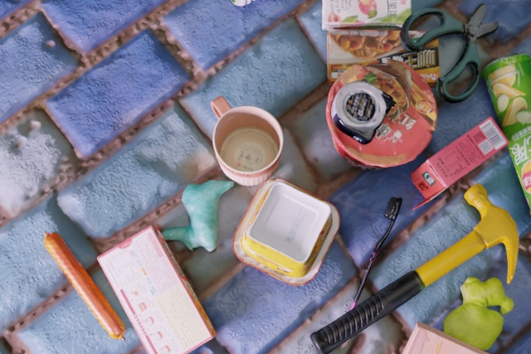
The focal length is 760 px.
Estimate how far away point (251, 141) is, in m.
0.908
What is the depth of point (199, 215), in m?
0.941
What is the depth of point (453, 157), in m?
0.954
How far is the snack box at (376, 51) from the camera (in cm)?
104.5
